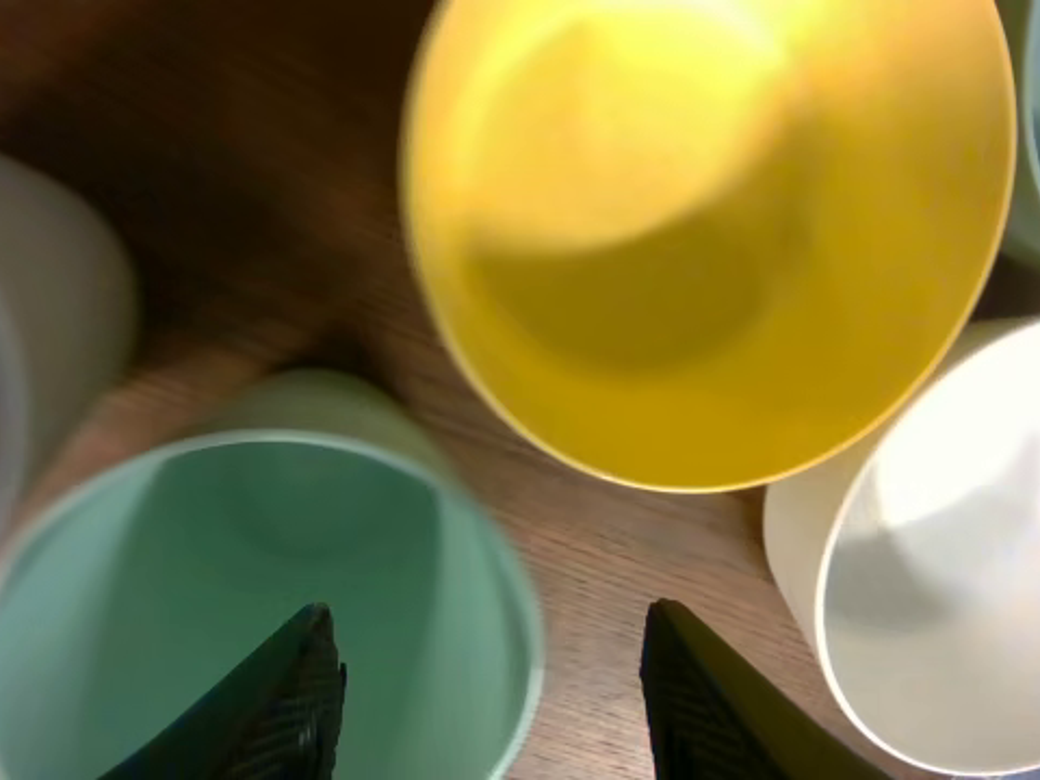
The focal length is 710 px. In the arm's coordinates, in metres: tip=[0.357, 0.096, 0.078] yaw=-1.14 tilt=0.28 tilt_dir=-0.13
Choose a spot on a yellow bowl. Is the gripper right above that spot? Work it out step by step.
Yellow bowl: at (709, 170)
Where the gripper would land: (475, 581)
Offset right in the image ~ 0.067 m
Offset up in the image ~ 0.070 m
Image right, in the arm's axes = (cos(yaw), sin(yaw)) = (cos(-1.14), sin(-1.14)) = (0.418, -0.909)
Image up, in the arm's axes = (-sin(yaw), cos(yaw)) = (0.909, 0.418)
Move = offset right * image right + offset up * image up = 0.067 * (0.418, -0.909) + 0.070 * (0.909, 0.418) = (0.092, -0.032) m
Target = tip + move = (0.357, 0.096) + (0.092, -0.032) = (0.449, 0.064) m
Length of the move = sqrt(0.092**2 + (-0.032)**2) = 0.097 m
Lined up (within 0.02 m)? 0.097 >= 0.02, so no
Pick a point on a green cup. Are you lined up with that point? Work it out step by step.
Green cup: at (306, 508)
Where the gripper would land: (475, 581)
Offset right in the image ~ -0.034 m
Offset up in the image ~ -0.014 m (as if seen from straight overhead; perspective puts the point's pixel above the landing spot)
Image right, in the arm's axes = (cos(yaw), sin(yaw)) = (cos(-1.14), sin(-1.14)) = (0.418, -0.909)
Image up, in the arm's axes = (-sin(yaw), cos(yaw)) = (0.909, 0.418)
Move = offset right * image right + offset up * image up = -0.034 * (0.418, -0.909) + (-0.014) * (0.909, 0.418) = (-0.027, 0.025) m
Target = tip + move = (0.357, 0.096) + (-0.027, 0.025) = (0.330, 0.121) m
Length of the move = sqrt((-0.027)**2 + 0.025**2) = 0.037 m
Lined up (within 0.02 m)? 0.037 >= 0.02, so no
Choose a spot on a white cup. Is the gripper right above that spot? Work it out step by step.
White cup: at (980, 540)
Where the gripper would land: (475, 581)
Offset right in the image ~ 0.164 m
Offset up in the image ~ -0.035 m (as if seen from straight overhead; perspective puts the point's pixel above the landing spot)
Image right, in the arm's axes = (cos(yaw), sin(yaw)) = (cos(-1.14), sin(-1.14)) = (0.418, -0.909)
Image up, in the arm's axes = (-sin(yaw), cos(yaw)) = (0.909, 0.418)
Move = offset right * image right + offset up * image up = 0.164 * (0.418, -0.909) + (-0.035) * (0.909, 0.418) = (0.037, -0.164) m
Target = tip + move = (0.357, 0.096) + (0.037, -0.164) = (0.394, -0.068) m
Length of the move = sqrt(0.037**2 + (-0.164)**2) = 0.168 m
Lined up (within 0.02 m)? 0.168 >= 0.02, so no
